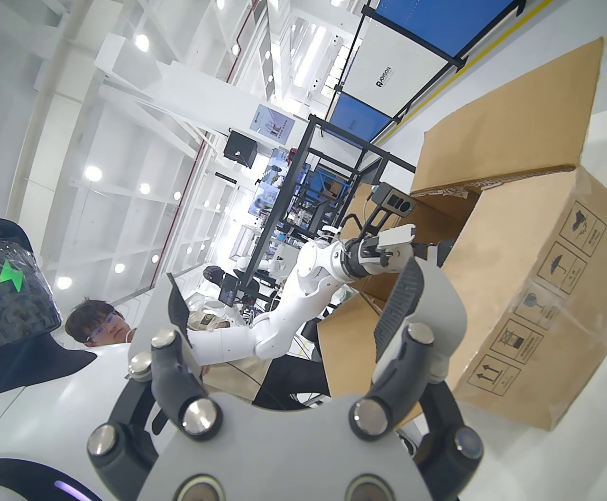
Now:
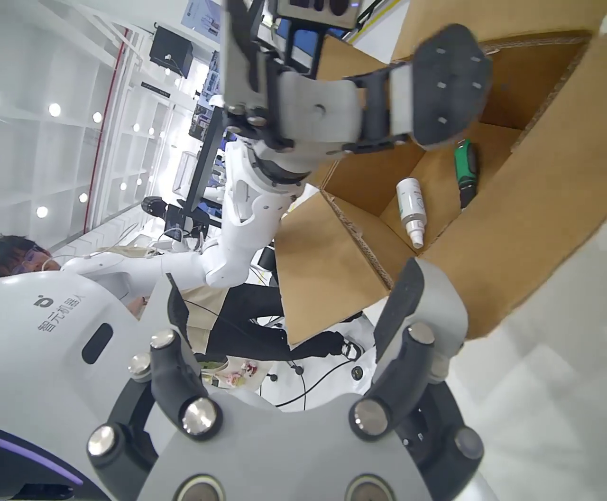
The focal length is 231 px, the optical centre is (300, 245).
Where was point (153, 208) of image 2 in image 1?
[212, 276]
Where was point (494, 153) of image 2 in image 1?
hidden
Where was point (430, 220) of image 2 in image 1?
hidden
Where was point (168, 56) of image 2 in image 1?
[237, 152]
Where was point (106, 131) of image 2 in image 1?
[182, 206]
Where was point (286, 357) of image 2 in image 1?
hidden
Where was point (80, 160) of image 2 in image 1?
[159, 228]
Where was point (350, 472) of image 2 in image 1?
on the gripper
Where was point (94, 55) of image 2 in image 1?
[181, 149]
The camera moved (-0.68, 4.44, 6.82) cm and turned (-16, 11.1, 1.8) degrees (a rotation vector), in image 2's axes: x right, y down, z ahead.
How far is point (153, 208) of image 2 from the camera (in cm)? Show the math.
In image 1: (212, 276)
Lens distortion: small
Corrected for the turn = (212, 276) rotated by (16, -11.1, -1.8) degrees = (156, 215)
Parallax in y = 215 - 208 = 7 px, too small to triangulate
Estimated depth ~ 158.4 cm
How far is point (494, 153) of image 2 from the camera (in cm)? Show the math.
In image 1: hidden, so can't triangulate
Estimated depth ~ 31.7 cm
